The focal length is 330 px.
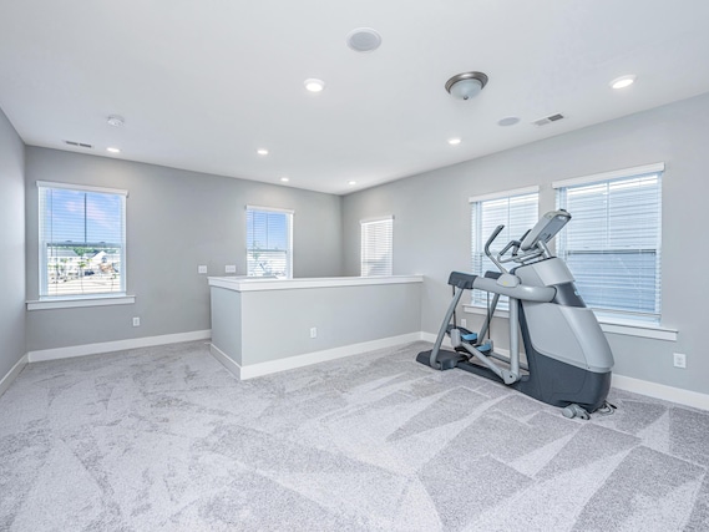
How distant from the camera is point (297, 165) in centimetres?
470

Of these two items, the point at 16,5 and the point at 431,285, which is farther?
the point at 431,285

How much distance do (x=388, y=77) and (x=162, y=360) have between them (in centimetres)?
393

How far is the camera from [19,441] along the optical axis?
7.37 feet

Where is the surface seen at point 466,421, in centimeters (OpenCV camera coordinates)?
(85, 118, 254)

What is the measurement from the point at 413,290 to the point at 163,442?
361cm

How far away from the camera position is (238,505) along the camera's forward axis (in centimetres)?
166

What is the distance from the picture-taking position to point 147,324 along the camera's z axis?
473 cm

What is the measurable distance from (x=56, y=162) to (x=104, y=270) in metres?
1.42

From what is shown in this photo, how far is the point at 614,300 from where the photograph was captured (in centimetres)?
326

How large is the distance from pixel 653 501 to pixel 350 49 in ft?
10.0

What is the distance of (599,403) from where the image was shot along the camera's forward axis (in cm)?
261

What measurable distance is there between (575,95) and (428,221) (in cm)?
245

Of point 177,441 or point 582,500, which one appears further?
point 177,441

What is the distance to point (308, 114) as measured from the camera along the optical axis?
122 inches

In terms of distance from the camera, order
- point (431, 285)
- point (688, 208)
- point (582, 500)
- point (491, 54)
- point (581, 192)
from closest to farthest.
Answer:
1. point (582, 500)
2. point (491, 54)
3. point (688, 208)
4. point (581, 192)
5. point (431, 285)

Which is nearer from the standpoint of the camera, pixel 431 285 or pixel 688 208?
pixel 688 208

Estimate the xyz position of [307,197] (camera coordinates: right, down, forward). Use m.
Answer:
(-0.88, -1.28, 6.22)

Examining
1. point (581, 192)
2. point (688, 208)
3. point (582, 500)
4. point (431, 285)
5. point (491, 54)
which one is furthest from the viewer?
point (431, 285)

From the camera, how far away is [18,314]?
143 inches

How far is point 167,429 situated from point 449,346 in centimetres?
347

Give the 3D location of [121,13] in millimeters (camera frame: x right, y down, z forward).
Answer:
(-1296, -1406, 1858)

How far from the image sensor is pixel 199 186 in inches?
201
